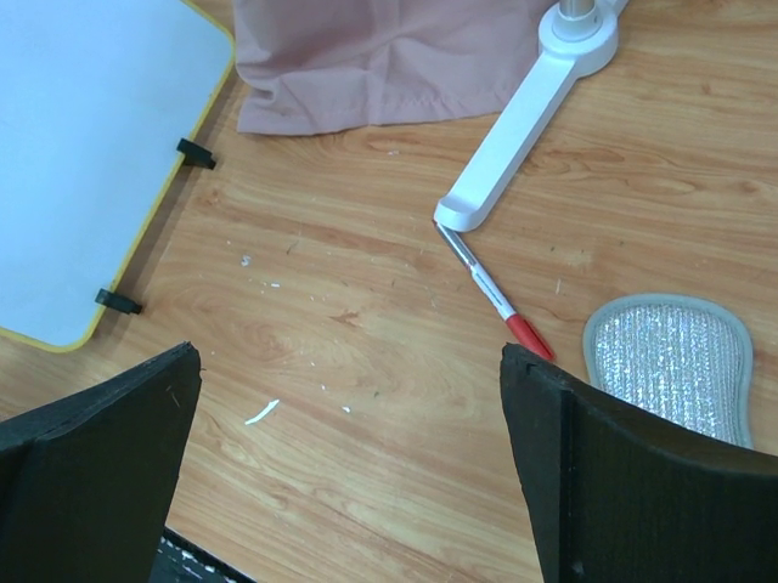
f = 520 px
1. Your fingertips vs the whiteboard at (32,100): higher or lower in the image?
lower
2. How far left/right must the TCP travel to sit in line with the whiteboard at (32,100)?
left 27.8 centimetres
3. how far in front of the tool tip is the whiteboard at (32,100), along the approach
31.9 centimetres
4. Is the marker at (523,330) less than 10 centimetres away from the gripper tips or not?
no
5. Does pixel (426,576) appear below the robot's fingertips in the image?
yes
